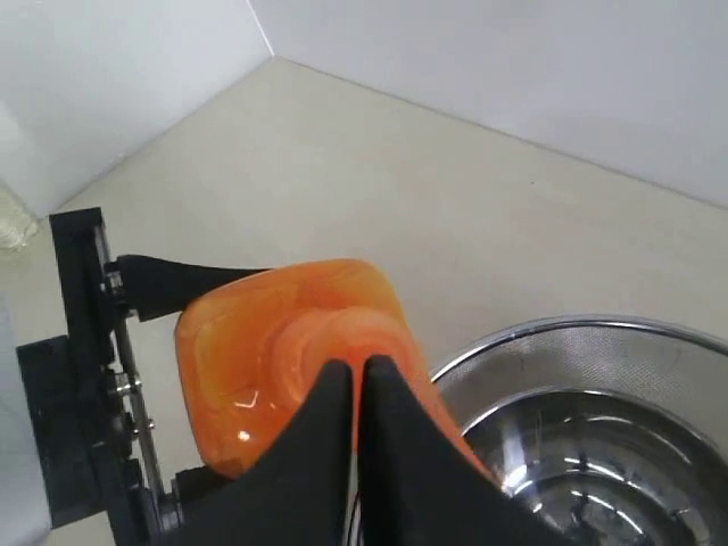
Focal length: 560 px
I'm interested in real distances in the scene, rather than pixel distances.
* **spatial distance the point at [19, 294] to the point at [554, 27]:** 23.8 in
* **how much farther the point at [87, 32] is than the point at [554, 27]:** 9.7 in
* **the point at [357, 213] observed depth:** 20.9 in
* **sensor-to-point at [90, 474] distance:** 7.5 in
